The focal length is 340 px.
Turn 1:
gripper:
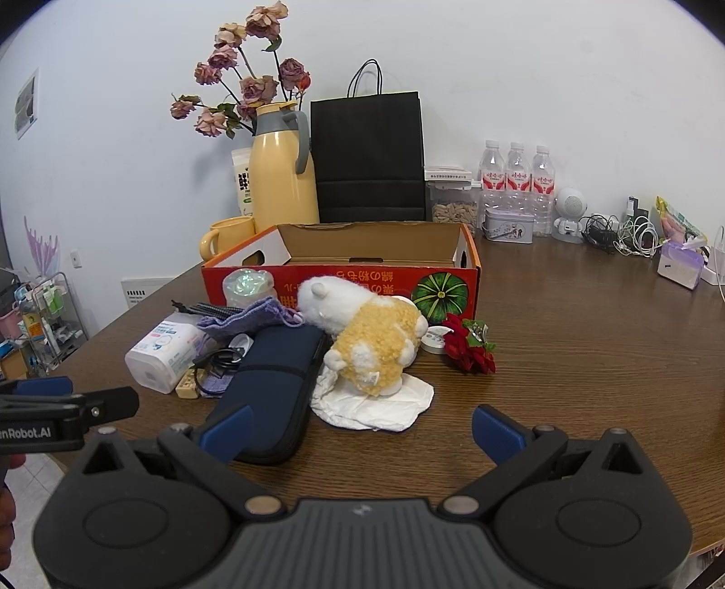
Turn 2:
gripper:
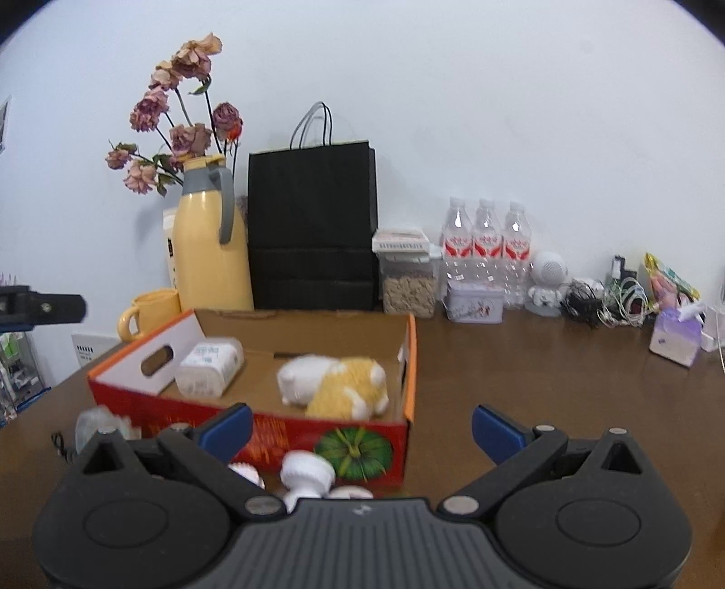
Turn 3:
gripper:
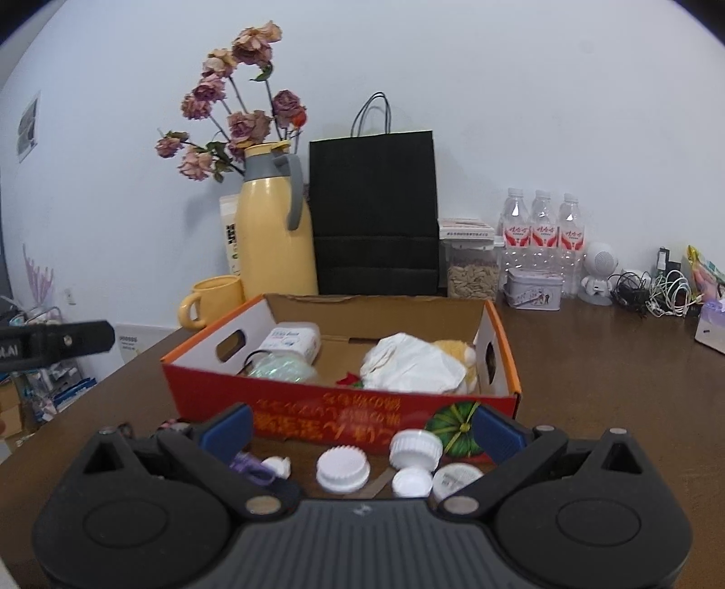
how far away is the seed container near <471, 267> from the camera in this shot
I'd say 59.2 centimetres.
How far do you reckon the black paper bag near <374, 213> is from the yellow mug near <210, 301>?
approx 34.5 centimetres
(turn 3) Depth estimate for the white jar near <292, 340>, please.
39.9 centimetres.
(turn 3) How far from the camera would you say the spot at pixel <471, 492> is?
About 6.0 centimetres.
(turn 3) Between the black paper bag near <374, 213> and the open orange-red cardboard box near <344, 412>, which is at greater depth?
The black paper bag is more distant.
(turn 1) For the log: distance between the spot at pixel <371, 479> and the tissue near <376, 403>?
roughly 6.2 centimetres
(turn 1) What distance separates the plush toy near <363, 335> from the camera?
That's 23.8 centimetres.
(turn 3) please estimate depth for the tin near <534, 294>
It's about 57.0 centimetres away.
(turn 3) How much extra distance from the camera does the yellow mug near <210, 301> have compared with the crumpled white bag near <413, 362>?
Estimated 25.5 centimetres.
